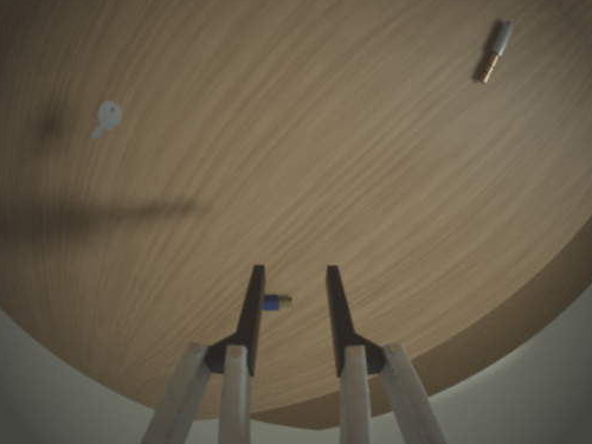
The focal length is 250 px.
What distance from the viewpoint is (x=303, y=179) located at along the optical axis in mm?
191

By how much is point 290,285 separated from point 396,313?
0.145 m

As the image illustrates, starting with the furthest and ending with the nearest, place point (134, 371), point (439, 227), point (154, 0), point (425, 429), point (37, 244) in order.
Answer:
point (134, 371) > point (37, 244) > point (439, 227) > point (154, 0) > point (425, 429)

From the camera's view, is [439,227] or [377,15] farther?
[439,227]

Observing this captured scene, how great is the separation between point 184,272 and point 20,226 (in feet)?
1.044

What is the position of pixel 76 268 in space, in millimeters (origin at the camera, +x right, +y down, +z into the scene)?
(-317, 66, 258)

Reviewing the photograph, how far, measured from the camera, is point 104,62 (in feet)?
0.426

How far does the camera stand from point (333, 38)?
13.3 centimetres

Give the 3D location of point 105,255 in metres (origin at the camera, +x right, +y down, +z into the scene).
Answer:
(-0.230, 0.040, 0.240)

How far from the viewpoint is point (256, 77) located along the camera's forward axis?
0.149 metres

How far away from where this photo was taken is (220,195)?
0.199 m

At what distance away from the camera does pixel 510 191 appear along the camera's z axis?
0.620 feet

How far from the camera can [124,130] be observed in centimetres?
16.4

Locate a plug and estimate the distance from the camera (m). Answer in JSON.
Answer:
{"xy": [276, 302], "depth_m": 0.252}

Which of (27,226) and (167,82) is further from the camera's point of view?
(27,226)

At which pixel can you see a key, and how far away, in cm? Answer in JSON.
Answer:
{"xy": [108, 117], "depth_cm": 15.3}

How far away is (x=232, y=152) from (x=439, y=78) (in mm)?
167

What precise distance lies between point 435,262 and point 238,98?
0.244m

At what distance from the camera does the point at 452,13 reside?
0.111 m
